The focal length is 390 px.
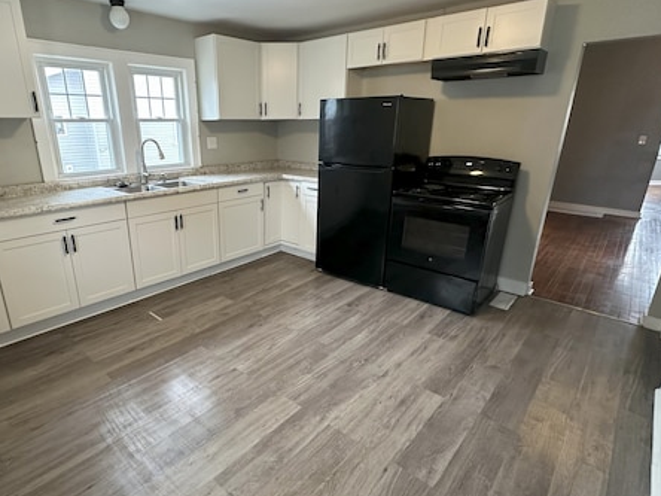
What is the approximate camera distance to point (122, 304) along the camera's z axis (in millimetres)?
3005

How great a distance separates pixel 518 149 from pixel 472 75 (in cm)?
72

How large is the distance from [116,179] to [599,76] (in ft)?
22.2

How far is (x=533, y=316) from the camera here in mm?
3243

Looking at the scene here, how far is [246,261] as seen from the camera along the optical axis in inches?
160

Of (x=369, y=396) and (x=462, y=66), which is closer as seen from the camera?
(x=369, y=396)

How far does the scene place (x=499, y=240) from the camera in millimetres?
3383

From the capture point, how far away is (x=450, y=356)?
262 cm

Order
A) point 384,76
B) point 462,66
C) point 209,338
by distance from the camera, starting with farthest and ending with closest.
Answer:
point 384,76, point 462,66, point 209,338

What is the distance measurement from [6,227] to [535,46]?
370cm

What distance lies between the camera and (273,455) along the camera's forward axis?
1748 millimetres

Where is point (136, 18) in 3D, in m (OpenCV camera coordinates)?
(-1.70, -1.99, 3.20)

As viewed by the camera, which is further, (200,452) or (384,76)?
(384,76)

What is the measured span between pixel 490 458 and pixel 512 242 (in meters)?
2.11

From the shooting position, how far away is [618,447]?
2011 millimetres

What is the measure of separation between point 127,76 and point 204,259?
1.74 meters

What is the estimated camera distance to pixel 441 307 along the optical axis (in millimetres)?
3284

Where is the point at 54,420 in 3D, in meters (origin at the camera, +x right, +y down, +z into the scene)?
(-1.42, 0.89, 1.78)

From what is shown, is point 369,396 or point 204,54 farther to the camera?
point 204,54

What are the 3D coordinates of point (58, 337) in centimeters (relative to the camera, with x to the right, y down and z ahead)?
(-194, 64, 249)

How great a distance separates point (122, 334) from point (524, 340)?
111 inches

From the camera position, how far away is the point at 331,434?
190cm

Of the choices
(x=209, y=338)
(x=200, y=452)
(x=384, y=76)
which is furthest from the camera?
(x=384, y=76)
